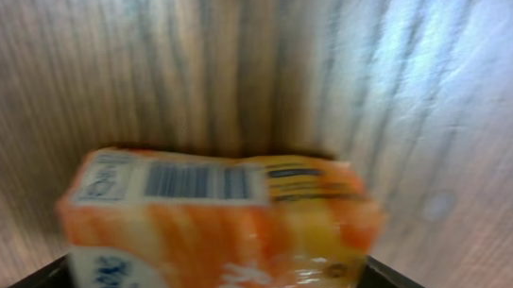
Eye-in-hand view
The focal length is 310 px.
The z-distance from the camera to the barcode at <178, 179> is 77 mm.
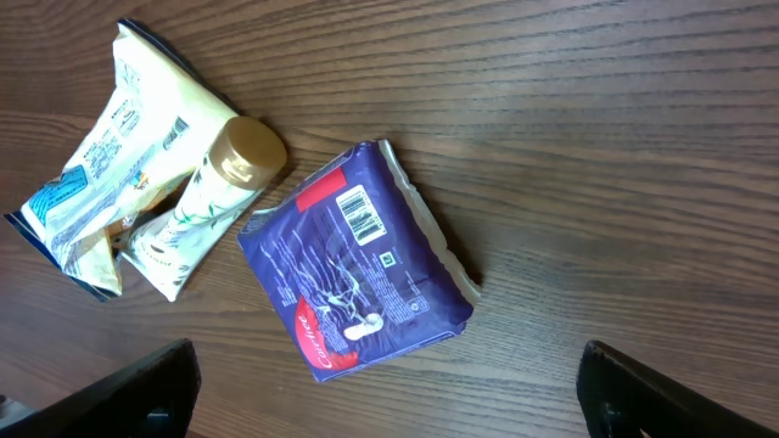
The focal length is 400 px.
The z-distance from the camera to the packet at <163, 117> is 297 mm.
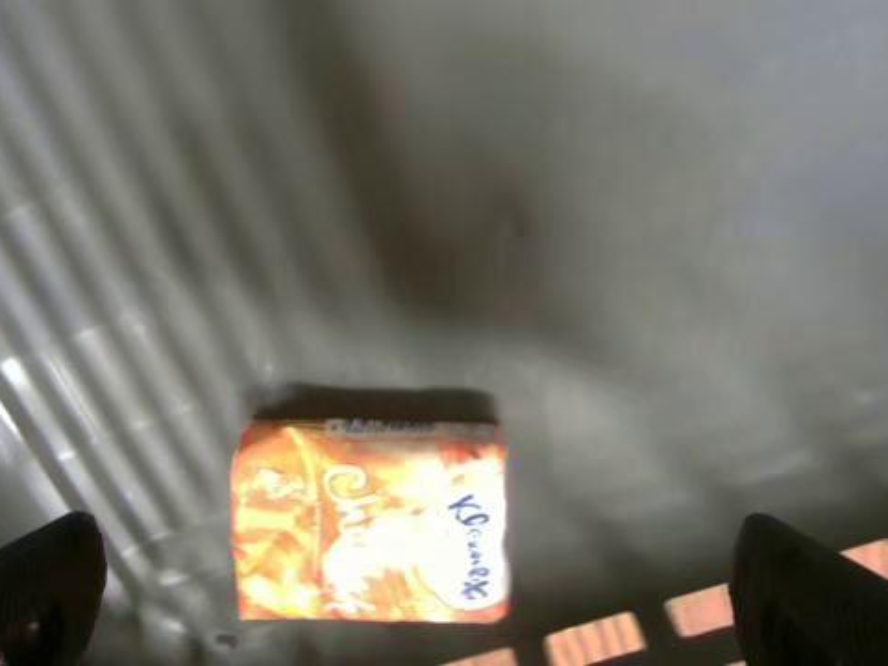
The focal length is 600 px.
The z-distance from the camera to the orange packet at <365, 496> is 157 mm.
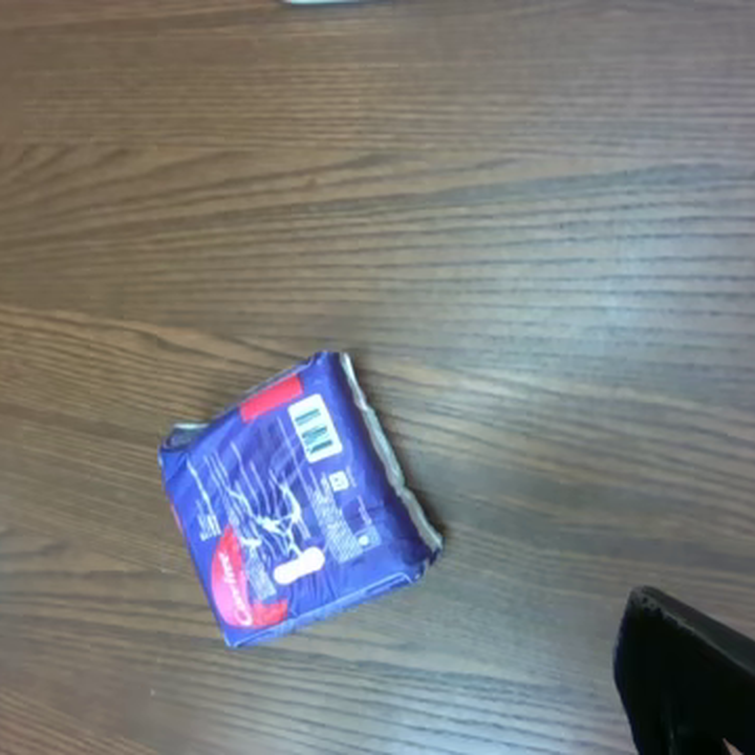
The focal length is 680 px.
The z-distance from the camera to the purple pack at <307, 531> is 356 mm.
